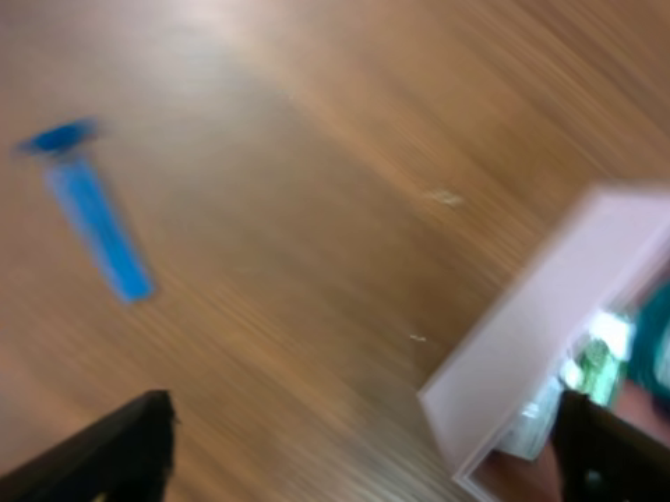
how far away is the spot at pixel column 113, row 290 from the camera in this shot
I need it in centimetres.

~30.6 centimetres

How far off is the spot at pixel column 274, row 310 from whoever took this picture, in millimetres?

~309 millimetres

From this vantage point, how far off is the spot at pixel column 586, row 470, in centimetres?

~7.9 centimetres

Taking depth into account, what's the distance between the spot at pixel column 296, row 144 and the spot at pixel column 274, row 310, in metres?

~0.111 metres

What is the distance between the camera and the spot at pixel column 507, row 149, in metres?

~0.297 metres

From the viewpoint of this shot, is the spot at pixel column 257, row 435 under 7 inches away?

no

